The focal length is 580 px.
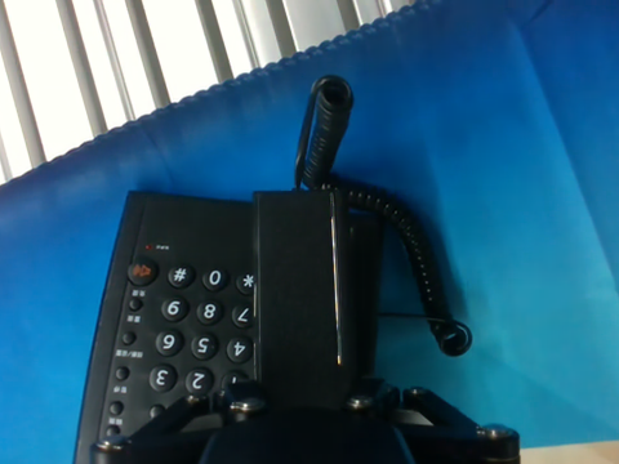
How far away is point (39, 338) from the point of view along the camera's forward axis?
0.34 m

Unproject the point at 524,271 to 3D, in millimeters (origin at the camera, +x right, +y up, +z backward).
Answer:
(121, -22, -328)

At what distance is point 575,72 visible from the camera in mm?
328

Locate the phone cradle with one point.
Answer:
(359, 279)

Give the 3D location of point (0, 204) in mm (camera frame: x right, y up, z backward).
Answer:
(-177, 16, -338)

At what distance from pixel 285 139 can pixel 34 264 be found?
0.528ft

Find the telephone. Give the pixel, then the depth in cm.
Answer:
(178, 328), 30.0 cm

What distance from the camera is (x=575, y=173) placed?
1.075 ft

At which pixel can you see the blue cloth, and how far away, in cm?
(570, 193), 32.8 cm

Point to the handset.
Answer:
(315, 295)

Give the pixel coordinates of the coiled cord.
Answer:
(417, 263)

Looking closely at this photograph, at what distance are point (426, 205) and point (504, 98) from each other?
7.5cm

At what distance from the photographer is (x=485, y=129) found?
0.33 metres

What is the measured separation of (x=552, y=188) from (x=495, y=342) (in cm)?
9.2

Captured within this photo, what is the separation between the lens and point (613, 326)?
1.070ft

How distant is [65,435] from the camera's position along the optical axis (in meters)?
0.34

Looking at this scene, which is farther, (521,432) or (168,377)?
(521,432)

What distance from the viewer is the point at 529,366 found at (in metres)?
0.33

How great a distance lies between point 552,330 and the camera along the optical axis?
1.074ft

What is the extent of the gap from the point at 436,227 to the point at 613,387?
0.13m

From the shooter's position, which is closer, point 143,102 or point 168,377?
point 168,377
